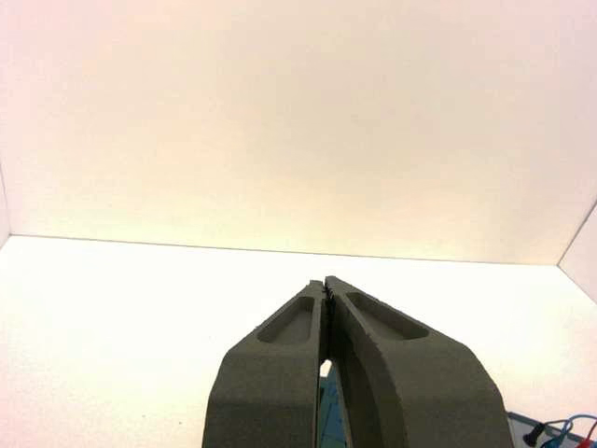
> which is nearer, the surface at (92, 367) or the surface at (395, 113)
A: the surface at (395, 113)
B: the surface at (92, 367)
B
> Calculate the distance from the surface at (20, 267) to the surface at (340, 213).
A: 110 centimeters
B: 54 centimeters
B
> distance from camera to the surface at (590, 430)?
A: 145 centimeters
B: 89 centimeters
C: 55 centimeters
C
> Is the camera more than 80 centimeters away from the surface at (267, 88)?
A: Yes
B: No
B
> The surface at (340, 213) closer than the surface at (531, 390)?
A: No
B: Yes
A
